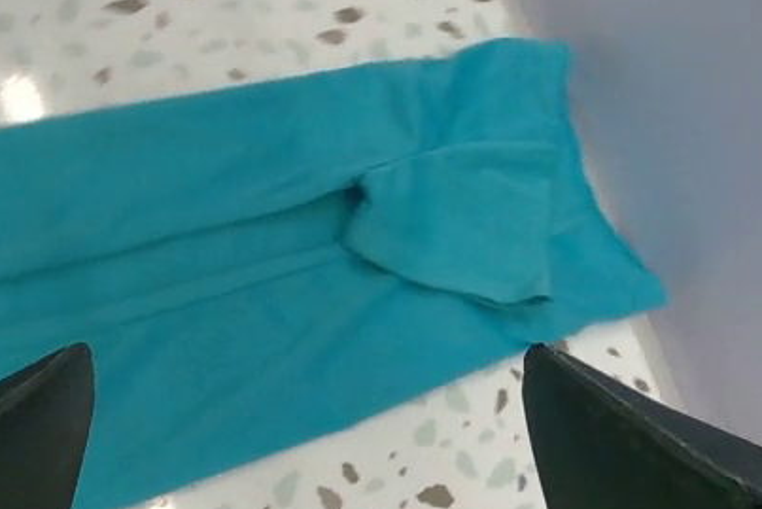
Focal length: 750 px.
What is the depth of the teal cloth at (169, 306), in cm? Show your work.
Physical size ≈ 22.5 cm
Endpoints: (133, 104), (200, 477)
Size in the image = √((200 − 133)² + (477 − 104)²) = 379 px
Depth = focal length × physical size / size in the image = 750 × 22.5 / 379 = 44.5 cm
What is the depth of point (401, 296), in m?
0.479
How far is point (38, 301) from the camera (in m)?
0.409
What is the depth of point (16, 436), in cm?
11.1
